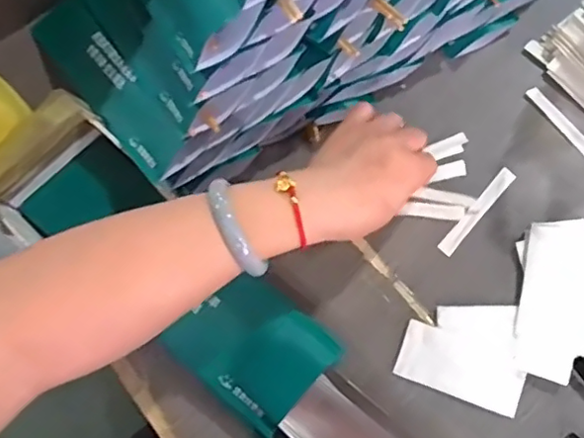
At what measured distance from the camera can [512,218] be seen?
0.468m

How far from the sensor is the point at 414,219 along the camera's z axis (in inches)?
19.21

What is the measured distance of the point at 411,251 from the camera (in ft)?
1.585

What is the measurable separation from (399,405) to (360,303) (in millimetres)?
84

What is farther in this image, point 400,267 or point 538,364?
point 400,267

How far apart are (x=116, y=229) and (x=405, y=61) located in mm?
270

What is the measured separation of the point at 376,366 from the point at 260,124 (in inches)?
8.35

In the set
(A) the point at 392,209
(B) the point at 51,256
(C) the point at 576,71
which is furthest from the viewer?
(C) the point at 576,71

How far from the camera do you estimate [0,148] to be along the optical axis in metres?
0.524

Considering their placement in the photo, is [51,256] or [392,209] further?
[392,209]

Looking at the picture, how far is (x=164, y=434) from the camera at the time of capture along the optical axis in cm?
48.9

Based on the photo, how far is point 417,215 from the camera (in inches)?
19.11

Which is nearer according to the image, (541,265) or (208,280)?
(208,280)

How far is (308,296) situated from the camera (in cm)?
48.4

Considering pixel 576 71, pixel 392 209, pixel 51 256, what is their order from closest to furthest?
pixel 51 256 → pixel 392 209 → pixel 576 71

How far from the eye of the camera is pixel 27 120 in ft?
1.707

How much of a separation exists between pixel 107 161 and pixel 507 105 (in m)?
0.347

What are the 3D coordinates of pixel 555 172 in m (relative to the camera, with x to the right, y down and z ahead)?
(0.231, -0.040, 0.471)

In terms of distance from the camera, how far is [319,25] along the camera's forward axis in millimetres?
437

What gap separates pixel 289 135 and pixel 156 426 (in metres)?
0.251

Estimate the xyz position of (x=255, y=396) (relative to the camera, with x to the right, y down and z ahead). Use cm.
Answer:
(-2.1, 12.9, 45.8)

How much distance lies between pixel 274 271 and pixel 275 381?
0.082m

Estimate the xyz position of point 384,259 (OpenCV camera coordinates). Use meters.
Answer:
(0.081, 0.033, 0.487)
